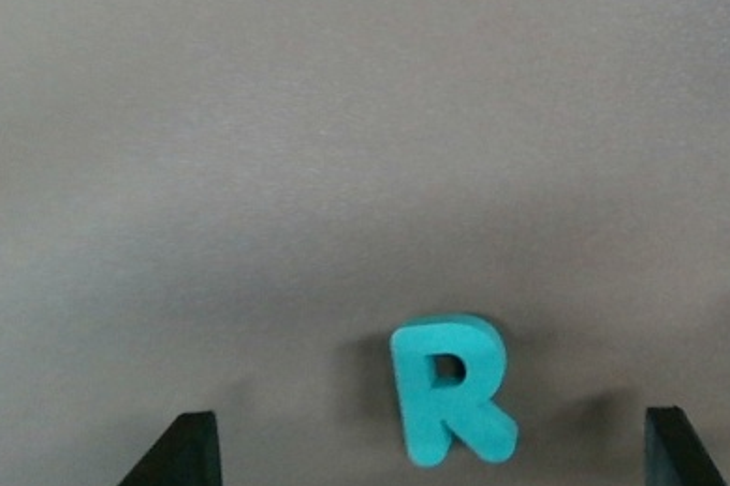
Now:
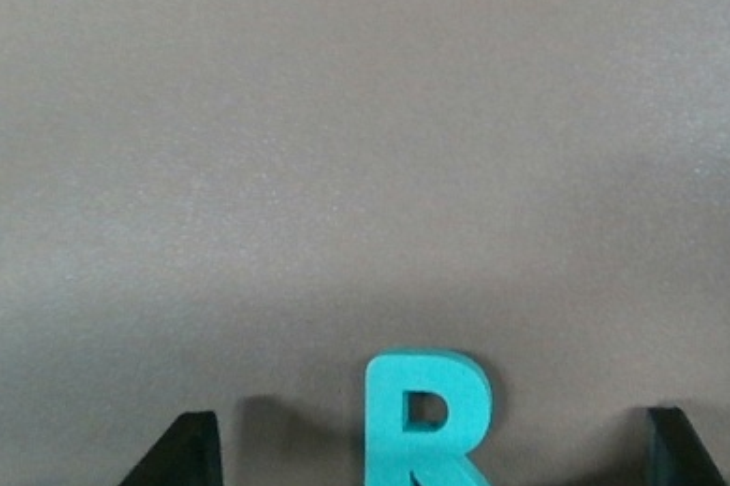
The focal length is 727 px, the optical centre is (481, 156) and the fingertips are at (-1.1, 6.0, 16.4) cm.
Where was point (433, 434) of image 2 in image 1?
[457, 388]
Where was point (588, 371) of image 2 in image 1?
[586, 312]
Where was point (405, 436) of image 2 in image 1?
[433, 392]
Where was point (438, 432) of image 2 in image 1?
[462, 386]
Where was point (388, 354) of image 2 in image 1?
[409, 325]
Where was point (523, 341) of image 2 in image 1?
[526, 288]
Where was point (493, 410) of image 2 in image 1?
[506, 361]
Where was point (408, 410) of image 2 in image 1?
[433, 369]
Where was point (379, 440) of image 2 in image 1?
[410, 397]
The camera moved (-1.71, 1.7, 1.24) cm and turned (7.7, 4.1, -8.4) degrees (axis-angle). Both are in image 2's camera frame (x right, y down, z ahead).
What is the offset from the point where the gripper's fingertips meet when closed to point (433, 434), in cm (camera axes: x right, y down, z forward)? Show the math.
In image 1: (457, 388)
Lens distortion: small
Without the rotation = (457, 388) rotated by (-7.7, -4.1, 8.4) degrees = (359, 492)
Parallax in x = 359 - 433 = -74 px
Pixels from centre = 359 - 481 = -122 px
Depth = (focal length × move right - pixels from centre × move ahead) / parallax = (727 × (-1.71) - (-122) × 1.24) / (-74) = (-1243.17 - (-151.28)) / (-74) = -1091.89 / (-74) = 14.8 cm
Right of the camera = (x - centre x) × depth / focal length = (433 - 481) × 14.8 / 727 = -1.0 cm
Down from the camera = (y - centre y) × depth / focal length = (434 - 156) × 14.8 / 727 = 5.7 cm
From the fingertips = (right, down, depth) - fingertips = (-1.0, 5.7, 14.8) - (-1.1, 6.0, 16.4) = (0.1, -0.3, -1.6) cm
Would the fingertips close on that exact spot? yes
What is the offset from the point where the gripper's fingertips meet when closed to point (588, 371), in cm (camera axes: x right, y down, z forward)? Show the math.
In image 1: (586, 312)
Lens distortion: small
Without the rotation = (586, 312) rotated by (-7.7, -4.1, 8.4) degrees = (505, 427)
Parallax in x = 505 - 588 = -83 px
Pixels from centre = 505 - 481 = 24 px
Depth = (focal length × move right - pixels from centre × move ahead) / parallax = (727 × (-1.71) - 24 × 1.24) / (-83) = (-1243.17 - 29.76) / (-83) = -1272.93 / (-83) = 15.3 cm
Right of the camera = (x - centre x) × depth / focal length = (588 - 481) × 15.3 / 727 = 2.3 cm
Down from the camera = (y - centre y) × depth / focal length = (371 - 156) × 15.3 / 727 = 4.5 cm
From the fingertips = (right, down, depth) - fingertips = (2.3, 4.5, 15.3) - (-1.1, 6.0, 16.4) = (3.4, -1.5, -1.1) cm
Would the fingertips close on that exact spot? maybe
